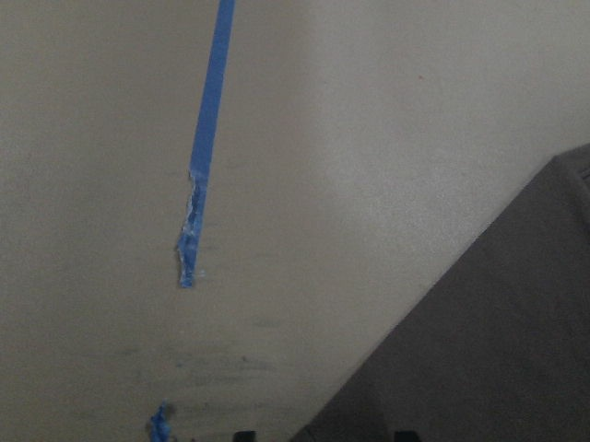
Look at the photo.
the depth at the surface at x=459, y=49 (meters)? Approximately 0.276 m.
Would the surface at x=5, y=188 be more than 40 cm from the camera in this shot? No
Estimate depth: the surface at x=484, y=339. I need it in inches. Maybe 7.3 in.
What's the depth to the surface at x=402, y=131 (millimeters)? 237 mm or so.
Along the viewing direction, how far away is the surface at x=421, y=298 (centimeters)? Close to 19.1 cm.
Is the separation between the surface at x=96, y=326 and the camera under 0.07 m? No
